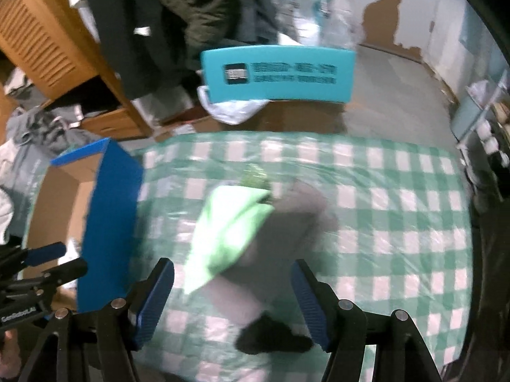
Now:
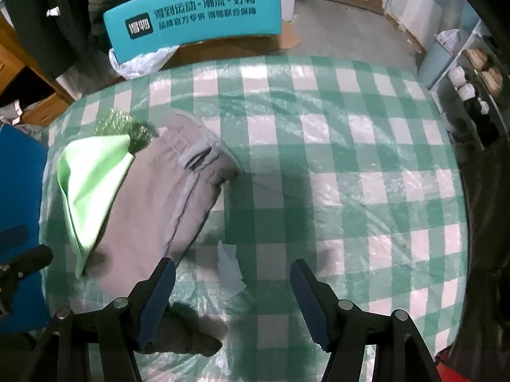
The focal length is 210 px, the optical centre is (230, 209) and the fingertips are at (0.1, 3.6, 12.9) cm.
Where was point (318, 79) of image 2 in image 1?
[385, 159]
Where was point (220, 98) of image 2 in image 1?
[318, 167]
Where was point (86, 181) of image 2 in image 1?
[231, 220]
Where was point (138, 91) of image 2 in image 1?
[250, 144]
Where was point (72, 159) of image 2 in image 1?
[216, 199]
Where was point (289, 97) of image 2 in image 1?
[364, 173]
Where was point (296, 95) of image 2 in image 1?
[370, 172]
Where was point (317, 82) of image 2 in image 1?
[384, 162]
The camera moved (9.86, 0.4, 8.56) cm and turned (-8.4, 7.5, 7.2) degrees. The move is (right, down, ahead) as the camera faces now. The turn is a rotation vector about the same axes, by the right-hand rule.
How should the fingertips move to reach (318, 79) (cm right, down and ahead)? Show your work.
Match in image 1: (385, 159)
Lens distortion: too large to triangulate
Depth by eye ~ 20.2 cm
Right of the camera ~ 10.6 cm
Down from the camera ~ -15.8 cm
Offset = (right, down, depth) - fingertips = (10.6, -15.8, 20.2) - (0.1, 3.6, 12.9) = (10.5, -19.4, 7.3) cm
Is that point where the fingertips would close? no
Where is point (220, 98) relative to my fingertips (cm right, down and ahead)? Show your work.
Match in image 1: (318, 167)
Lens distortion: too large to triangulate
Depth by eye ~ 21.9 cm
Right of the camera ~ -1.2 cm
Down from the camera ~ -12.8 cm
Offset = (right, down, depth) - fingertips = (-1.2, -12.8, 21.9) - (0.1, 3.6, 12.9) = (-1.3, -16.4, 9.0) cm
Is that point where the fingertips would close? no
